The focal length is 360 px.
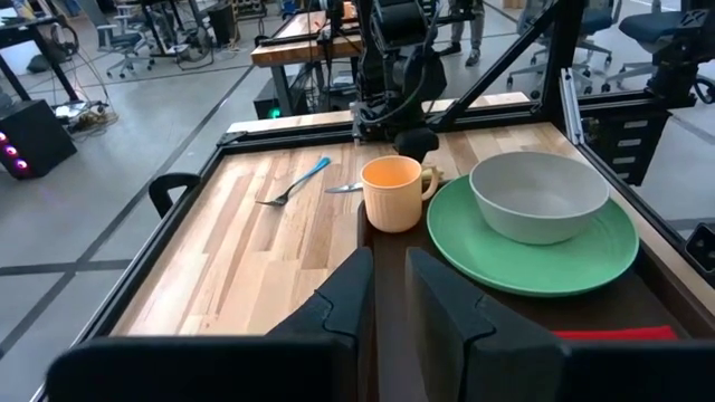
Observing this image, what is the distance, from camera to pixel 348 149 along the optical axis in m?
0.791

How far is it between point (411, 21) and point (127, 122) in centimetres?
397.3

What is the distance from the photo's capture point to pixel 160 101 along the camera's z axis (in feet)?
13.163

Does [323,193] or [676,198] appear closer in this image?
[323,193]

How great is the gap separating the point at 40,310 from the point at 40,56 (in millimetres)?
4332

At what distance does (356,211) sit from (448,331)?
54.0 cm

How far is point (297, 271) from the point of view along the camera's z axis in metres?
0.514

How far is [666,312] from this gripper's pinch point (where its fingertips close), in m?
0.436

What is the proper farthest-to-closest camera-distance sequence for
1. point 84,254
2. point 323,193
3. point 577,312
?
point 84,254, point 323,193, point 577,312

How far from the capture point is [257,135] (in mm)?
870

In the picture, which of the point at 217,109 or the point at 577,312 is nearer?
the point at 577,312

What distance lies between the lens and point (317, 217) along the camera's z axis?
1.997 ft

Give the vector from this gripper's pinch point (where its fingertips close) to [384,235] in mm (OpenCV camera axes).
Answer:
(27, 28, 438)

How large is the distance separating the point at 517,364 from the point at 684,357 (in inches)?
0.69

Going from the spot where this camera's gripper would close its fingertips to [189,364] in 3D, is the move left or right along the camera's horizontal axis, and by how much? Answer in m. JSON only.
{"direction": "left", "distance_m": 0.026}

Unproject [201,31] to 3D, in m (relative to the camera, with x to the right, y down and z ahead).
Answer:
(-2.297, -2.502, 5.209)

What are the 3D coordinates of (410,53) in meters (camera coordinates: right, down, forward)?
(0.073, -0.218, 0.519)

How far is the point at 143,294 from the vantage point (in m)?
0.514

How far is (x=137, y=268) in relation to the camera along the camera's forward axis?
0.541 meters

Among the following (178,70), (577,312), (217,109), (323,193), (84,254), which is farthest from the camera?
(178,70)

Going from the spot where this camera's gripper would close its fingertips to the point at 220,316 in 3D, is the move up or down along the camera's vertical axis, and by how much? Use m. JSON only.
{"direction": "down", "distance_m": 0.127}

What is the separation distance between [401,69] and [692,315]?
0.440 meters

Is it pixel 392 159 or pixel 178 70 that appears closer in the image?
pixel 392 159

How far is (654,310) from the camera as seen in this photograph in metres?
0.391

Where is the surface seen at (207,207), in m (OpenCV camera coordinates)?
(-0.285, 0.006, 0.674)

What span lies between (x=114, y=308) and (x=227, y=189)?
297mm

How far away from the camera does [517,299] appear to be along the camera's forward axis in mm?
424
